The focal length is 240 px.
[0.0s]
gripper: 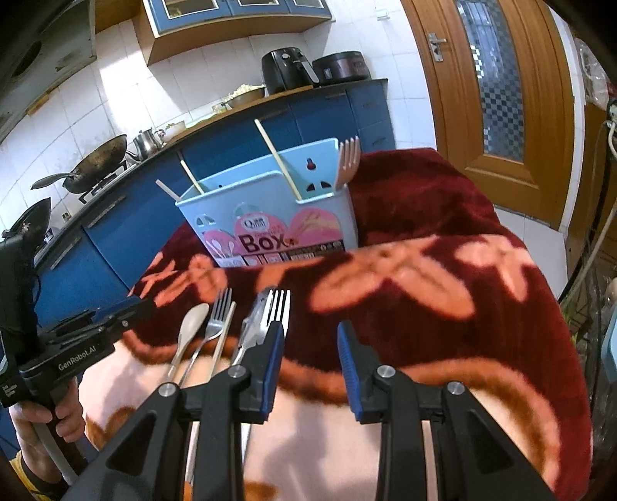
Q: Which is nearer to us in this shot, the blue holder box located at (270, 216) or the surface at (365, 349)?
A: When the blue holder box located at (270, 216) and the surface at (365, 349) are compared by distance to the camera, the closer is the surface at (365, 349).
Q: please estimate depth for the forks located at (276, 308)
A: From the look of it, the forks located at (276, 308) are 0.205 m from the camera.
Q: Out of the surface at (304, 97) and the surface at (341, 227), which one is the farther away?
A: Seen from the camera, of the surface at (304, 97) and the surface at (341, 227) the further one is the surface at (304, 97).
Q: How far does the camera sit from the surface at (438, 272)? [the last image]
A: The surface at (438, 272) has a depth from the camera of 0.181 m.
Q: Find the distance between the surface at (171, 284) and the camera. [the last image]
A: Along the camera's viewing axis, the surface at (171, 284) is 0.302 m out.
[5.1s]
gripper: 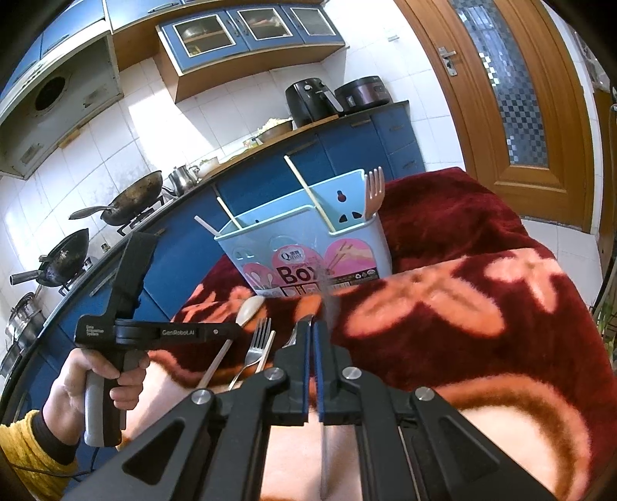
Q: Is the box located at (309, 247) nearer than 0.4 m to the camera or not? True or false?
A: true
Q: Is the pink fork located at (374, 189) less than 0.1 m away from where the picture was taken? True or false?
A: false
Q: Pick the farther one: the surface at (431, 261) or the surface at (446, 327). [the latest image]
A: Measured from the camera, the farther of the surface at (431, 261) and the surface at (446, 327) is the surface at (431, 261).
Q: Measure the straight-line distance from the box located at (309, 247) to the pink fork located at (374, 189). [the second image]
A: Taking depth into account, the box located at (309, 247) and the pink fork located at (374, 189) are 0.090 m apart.
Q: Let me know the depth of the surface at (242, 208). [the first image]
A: The distance between the lens and the surface at (242, 208) is 0.221 m.
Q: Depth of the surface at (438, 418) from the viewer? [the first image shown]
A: The surface at (438, 418) has a depth from the camera of 0.062 m.
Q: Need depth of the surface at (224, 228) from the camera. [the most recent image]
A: The distance from the camera to the surface at (224, 228) is 0.302 m.
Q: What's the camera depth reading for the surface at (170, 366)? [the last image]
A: The range from the camera to the surface at (170, 366) is 0.271 m.
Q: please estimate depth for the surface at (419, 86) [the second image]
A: The camera's distance to the surface at (419, 86) comes out to 0.963 m.
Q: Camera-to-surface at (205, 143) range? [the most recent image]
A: The surface at (205, 143) sits 1.046 m from the camera.
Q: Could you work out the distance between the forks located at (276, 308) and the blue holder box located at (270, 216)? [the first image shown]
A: distance from the forks located at (276, 308) to the blue holder box located at (270, 216) is roughly 0.089 m
